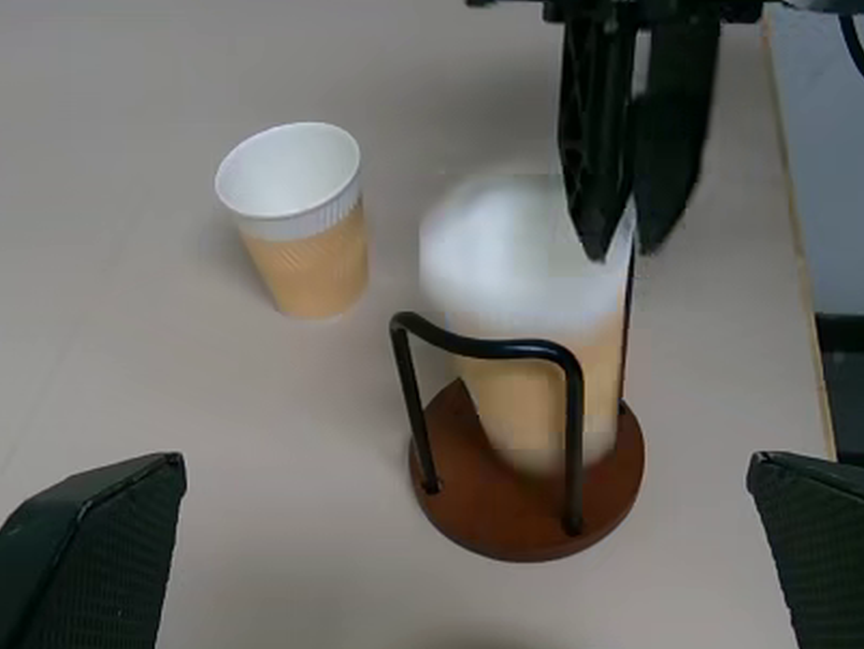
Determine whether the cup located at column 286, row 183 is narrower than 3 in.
Yes.
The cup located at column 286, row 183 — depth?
16.9 in.
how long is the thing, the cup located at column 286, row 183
3.8 in.
